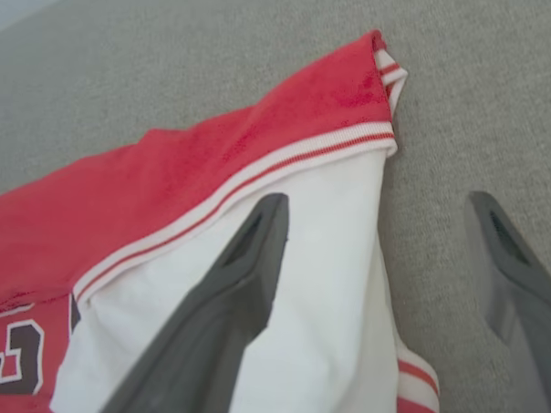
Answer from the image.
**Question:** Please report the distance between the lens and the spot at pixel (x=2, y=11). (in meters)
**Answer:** I'd say 0.663m.

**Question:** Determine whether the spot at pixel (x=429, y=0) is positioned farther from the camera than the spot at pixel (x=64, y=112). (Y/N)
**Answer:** N

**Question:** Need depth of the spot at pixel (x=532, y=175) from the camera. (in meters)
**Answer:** Its depth is about 0.160m.

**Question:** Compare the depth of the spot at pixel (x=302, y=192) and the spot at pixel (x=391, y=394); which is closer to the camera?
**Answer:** Closer: the spot at pixel (x=391, y=394)

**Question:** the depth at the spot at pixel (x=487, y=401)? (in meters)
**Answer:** 0.154m.

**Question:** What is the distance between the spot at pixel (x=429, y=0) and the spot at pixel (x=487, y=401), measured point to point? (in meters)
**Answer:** About 0.185m.

